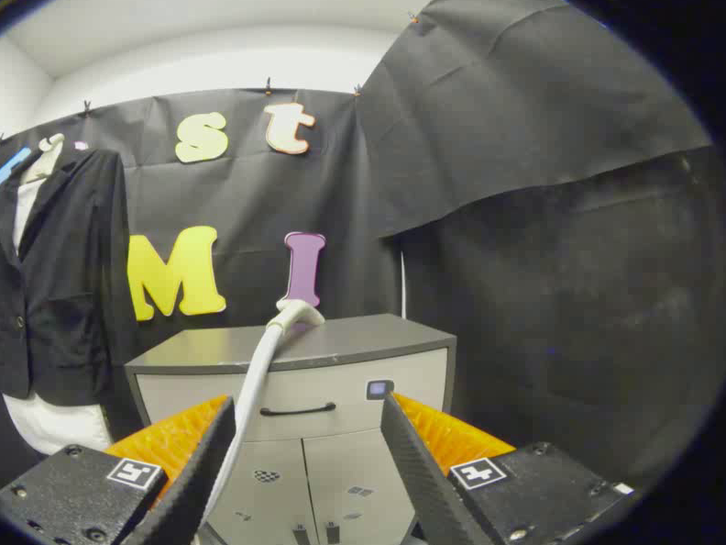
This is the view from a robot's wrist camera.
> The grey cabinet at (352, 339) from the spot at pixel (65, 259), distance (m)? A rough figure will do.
0.56 metres
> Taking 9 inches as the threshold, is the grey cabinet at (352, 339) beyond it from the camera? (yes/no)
Yes
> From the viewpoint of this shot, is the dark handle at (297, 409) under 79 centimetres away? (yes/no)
Yes
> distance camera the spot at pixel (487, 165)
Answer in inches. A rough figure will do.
20 inches
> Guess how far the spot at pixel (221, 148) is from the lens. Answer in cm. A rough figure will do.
88 centimetres
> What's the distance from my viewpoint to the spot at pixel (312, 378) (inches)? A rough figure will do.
15 inches
